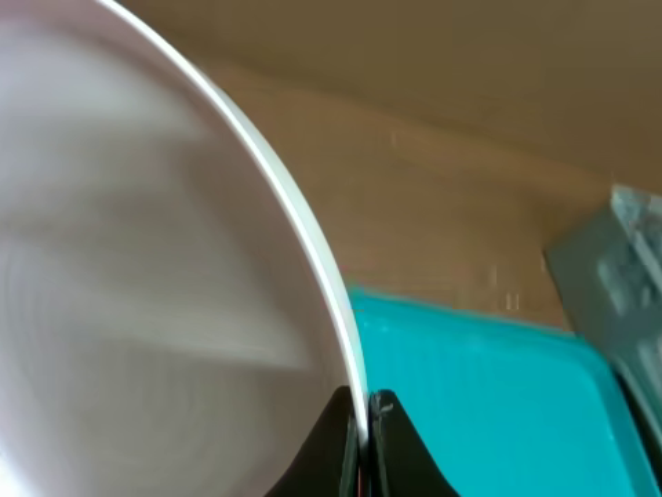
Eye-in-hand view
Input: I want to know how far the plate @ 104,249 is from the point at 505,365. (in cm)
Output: 37.3
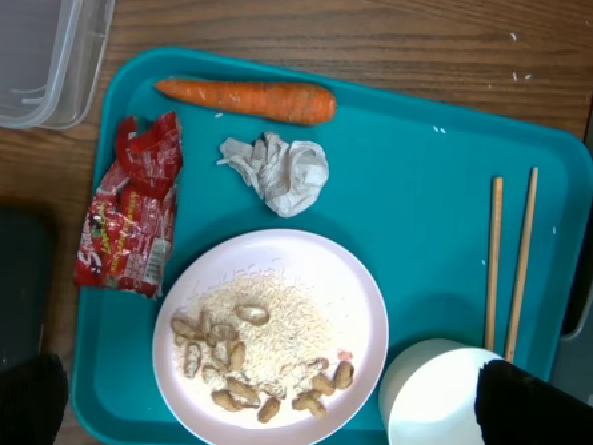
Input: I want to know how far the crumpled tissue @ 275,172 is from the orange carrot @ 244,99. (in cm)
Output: 5.6
